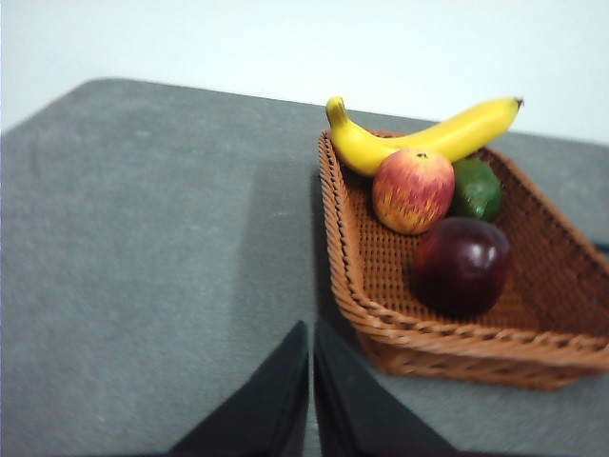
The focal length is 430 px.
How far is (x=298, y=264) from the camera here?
34.2cm

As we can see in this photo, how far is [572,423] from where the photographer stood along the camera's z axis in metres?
0.257

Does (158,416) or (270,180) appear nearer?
(158,416)

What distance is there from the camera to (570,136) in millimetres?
763

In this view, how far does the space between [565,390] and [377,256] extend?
0.506 feet

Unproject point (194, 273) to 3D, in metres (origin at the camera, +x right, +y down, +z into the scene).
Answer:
(-0.085, 0.032, 0.313)

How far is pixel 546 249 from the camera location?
1.113 feet

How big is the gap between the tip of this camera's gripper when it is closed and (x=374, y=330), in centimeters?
9.7

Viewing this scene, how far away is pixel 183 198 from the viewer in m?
0.398

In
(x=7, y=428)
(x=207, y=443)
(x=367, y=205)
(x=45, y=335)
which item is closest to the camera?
(x=207, y=443)

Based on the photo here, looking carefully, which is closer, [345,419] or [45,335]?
[345,419]

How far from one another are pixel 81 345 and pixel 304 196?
9.72 inches

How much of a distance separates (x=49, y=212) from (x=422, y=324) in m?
0.301

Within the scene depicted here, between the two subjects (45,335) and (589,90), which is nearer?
(45,335)

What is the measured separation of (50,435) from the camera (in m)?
0.203

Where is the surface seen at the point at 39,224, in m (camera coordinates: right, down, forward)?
(-0.209, -0.004, 0.333)

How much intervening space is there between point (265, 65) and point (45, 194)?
0.410 meters

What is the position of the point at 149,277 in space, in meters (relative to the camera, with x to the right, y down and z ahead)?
(-0.113, 0.034, 0.303)

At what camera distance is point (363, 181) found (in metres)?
0.445

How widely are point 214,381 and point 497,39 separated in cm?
66.6

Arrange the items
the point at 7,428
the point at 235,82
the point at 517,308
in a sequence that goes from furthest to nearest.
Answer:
1. the point at 235,82
2. the point at 517,308
3. the point at 7,428

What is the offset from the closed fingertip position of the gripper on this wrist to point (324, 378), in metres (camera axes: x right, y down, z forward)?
(0.002, 0.004, -0.027)

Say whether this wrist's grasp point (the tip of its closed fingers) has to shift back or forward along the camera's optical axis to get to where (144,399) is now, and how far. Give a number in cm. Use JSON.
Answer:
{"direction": "forward", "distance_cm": 10.3}

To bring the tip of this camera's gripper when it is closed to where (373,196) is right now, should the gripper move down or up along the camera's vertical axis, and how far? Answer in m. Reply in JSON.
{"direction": "up", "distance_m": 0.059}

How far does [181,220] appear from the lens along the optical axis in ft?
1.204

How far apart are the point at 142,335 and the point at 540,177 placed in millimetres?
539

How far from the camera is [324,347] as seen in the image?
0.335ft
